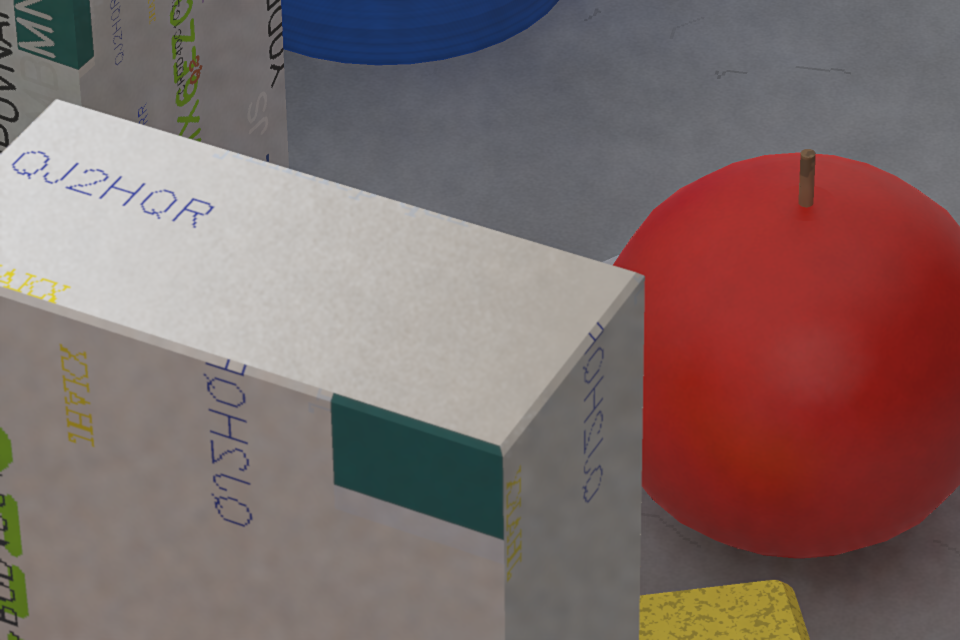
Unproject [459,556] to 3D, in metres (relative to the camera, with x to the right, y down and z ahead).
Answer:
(-0.002, 0.028, 0.502)

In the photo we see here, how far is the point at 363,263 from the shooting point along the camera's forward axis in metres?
0.517

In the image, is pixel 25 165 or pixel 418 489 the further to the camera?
pixel 25 165

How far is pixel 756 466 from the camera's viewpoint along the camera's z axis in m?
0.704

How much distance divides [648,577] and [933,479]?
55 mm

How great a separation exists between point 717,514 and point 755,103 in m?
0.152

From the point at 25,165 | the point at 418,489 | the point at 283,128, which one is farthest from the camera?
the point at 283,128

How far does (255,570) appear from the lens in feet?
1.709

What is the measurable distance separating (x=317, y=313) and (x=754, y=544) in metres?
0.224

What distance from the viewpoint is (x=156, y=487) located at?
52.1 cm

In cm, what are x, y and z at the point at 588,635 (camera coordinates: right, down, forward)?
(1.4, 3.9, 53.4)

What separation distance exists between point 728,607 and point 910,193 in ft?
0.272

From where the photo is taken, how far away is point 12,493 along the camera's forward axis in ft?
1.752

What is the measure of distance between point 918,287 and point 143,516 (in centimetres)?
21.5

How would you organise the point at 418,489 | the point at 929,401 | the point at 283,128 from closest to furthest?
the point at 418,489
the point at 929,401
the point at 283,128

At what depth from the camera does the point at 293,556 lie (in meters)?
0.516

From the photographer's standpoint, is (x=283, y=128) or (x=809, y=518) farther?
(x=283, y=128)

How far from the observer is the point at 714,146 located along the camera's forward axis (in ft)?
2.741

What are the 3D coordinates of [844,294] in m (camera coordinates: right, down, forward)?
(0.060, -0.004, 0.700)

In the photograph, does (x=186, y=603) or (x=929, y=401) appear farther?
(x=929, y=401)

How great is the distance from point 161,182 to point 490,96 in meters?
0.323

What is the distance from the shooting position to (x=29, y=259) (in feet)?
1.701

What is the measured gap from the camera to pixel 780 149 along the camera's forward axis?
2.738ft
